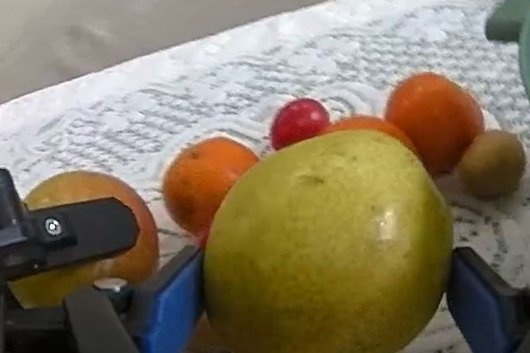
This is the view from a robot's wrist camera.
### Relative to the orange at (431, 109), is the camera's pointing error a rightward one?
No

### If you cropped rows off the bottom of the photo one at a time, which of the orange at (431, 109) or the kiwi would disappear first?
The kiwi

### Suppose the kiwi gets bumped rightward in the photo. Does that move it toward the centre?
No

